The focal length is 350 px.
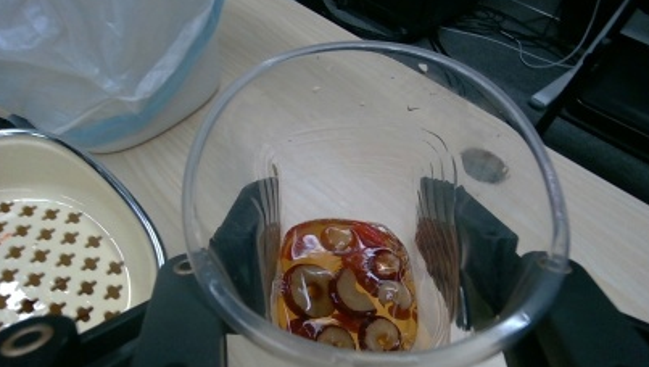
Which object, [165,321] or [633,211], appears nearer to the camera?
[165,321]

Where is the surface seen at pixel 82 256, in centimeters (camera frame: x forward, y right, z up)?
(15.2, -10.7, -3.2)

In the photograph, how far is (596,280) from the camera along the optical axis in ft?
0.959

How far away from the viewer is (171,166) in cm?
32.0

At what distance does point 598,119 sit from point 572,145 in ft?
1.907

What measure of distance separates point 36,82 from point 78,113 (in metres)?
0.033

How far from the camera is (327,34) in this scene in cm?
49.6

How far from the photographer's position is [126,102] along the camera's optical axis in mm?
266

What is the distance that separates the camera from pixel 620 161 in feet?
4.358

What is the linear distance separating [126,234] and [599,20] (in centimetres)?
212.6

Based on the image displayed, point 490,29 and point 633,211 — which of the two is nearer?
point 633,211

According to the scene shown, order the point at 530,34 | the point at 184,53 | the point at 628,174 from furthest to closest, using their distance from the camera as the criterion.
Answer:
the point at 530,34 → the point at 628,174 → the point at 184,53

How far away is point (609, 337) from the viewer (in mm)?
52

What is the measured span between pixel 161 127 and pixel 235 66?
5.34 inches

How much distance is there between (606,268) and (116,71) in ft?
1.388

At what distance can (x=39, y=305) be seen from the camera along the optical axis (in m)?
0.138

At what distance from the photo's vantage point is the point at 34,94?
24.6 cm

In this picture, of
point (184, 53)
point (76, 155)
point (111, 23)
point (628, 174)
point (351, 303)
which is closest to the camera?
point (351, 303)

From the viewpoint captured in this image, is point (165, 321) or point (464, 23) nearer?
point (165, 321)

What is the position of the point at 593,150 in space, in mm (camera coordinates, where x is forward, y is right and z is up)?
(1355, 1035, 128)

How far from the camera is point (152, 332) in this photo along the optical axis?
2.11 inches

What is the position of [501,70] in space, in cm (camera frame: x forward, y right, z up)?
(166.3, 84.0, 53.9)
